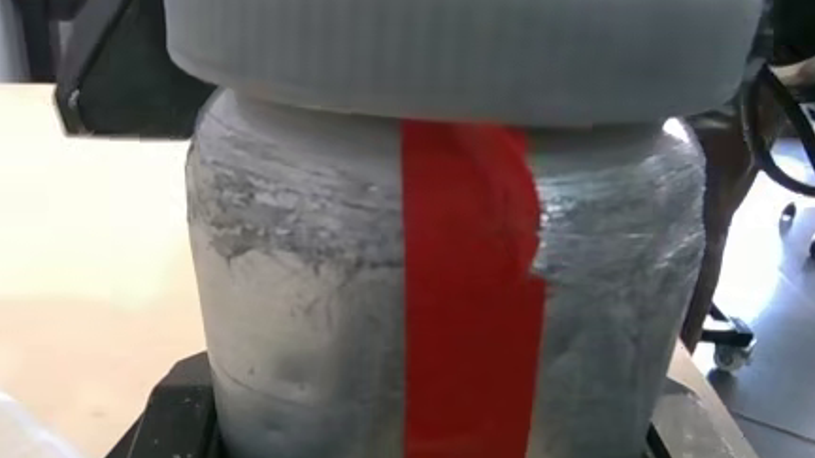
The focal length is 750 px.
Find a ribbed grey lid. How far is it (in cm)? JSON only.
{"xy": [498, 44], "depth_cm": 5.3}
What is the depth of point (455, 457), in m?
0.060
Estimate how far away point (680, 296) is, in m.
0.063
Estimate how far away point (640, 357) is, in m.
0.062
